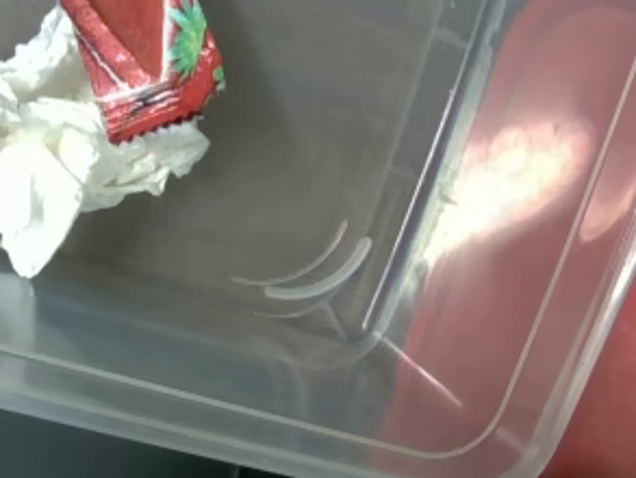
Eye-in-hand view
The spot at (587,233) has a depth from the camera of 5.8 inches.
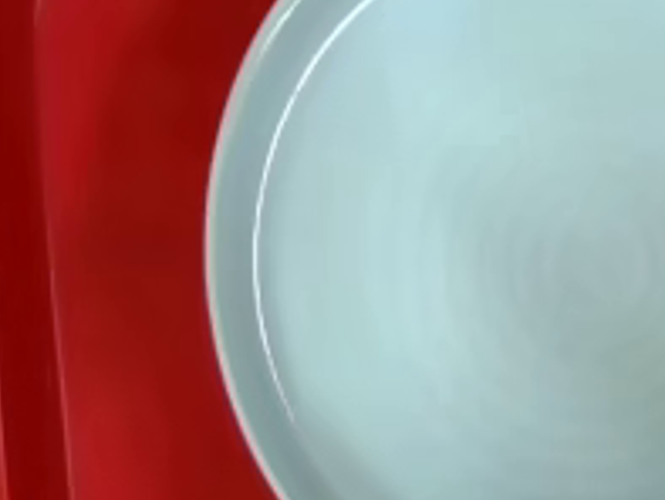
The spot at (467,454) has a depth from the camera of 9.9 inches.
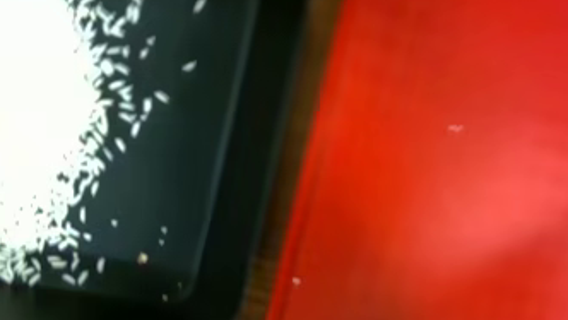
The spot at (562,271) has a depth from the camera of 14.2 inches.
